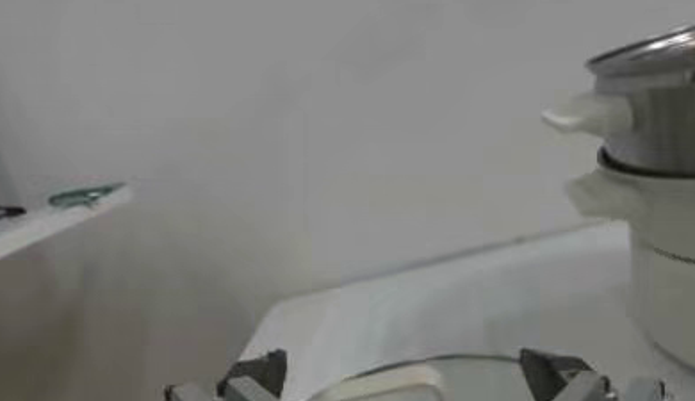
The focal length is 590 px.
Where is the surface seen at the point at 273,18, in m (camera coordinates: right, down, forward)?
(-0.091, -0.226, 0.743)

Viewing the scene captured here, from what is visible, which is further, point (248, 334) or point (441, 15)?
point (248, 334)

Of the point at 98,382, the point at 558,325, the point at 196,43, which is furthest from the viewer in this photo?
the point at 98,382

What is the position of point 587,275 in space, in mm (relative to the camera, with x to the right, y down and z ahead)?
(250, 78, 597)

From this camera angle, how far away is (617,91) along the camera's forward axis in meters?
0.367

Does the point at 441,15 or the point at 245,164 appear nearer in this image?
the point at 441,15

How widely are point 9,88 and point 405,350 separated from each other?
643 mm

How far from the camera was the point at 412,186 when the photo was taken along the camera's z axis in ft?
2.503

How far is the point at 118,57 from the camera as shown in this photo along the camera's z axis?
2.566 feet

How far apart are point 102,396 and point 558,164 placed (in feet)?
2.430

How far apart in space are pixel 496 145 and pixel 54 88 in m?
0.589

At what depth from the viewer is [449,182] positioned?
75.5cm

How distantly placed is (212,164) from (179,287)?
0.186 meters

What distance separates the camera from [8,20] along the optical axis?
79.3 centimetres

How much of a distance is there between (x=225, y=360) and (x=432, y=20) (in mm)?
548

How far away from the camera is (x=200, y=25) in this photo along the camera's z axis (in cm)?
75.8

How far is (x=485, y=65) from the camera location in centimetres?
71.8

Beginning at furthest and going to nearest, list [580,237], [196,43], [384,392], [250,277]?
[250,277] > [196,43] > [580,237] > [384,392]

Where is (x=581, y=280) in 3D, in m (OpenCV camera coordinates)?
(0.242, 0.083, 0.590)

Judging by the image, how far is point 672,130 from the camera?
1.089ft

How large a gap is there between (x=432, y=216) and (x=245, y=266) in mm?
267

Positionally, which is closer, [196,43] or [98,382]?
[196,43]

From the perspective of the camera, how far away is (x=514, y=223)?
755mm
